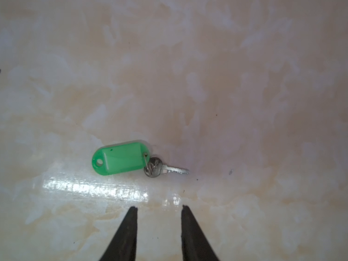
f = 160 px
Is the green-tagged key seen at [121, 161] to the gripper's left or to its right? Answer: Left.
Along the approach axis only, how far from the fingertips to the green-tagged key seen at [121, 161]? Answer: 1.7in.
